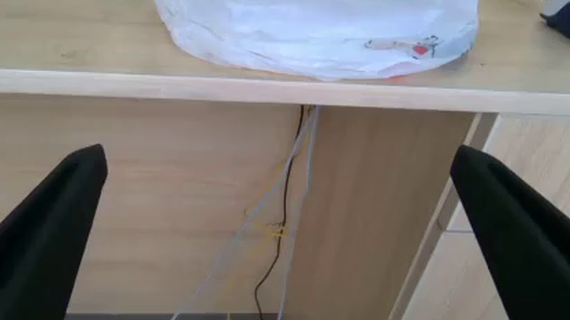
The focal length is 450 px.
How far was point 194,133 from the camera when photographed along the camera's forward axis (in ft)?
3.022

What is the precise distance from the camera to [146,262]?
44.60 inches

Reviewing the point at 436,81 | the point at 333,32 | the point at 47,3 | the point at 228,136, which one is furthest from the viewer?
the point at 228,136

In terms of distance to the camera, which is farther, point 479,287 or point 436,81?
point 479,287

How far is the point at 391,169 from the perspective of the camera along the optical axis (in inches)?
22.47

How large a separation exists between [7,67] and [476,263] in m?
0.486

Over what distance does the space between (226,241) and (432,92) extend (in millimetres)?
834

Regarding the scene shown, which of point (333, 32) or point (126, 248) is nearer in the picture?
point (333, 32)

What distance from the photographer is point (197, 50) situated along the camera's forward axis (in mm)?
353

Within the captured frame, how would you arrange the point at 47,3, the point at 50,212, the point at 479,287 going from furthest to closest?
the point at 479,287, the point at 47,3, the point at 50,212

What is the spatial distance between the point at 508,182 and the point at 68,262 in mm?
111

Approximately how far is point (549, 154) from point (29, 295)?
442mm

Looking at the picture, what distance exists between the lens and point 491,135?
0.398m

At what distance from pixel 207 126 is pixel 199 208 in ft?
0.732

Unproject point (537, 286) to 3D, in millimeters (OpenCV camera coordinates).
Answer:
(52, 26, 97)

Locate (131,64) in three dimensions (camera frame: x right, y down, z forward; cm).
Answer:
(-11.8, -7.3, 33.8)

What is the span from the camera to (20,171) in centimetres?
93.4

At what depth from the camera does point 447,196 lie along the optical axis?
453mm

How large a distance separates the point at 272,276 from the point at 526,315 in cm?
111.3

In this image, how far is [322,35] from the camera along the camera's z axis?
32.5 cm

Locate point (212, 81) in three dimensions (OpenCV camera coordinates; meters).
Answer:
(-0.054, -0.057, 0.331)

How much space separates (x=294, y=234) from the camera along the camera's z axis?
1.080 metres

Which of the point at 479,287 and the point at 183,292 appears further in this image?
the point at 183,292
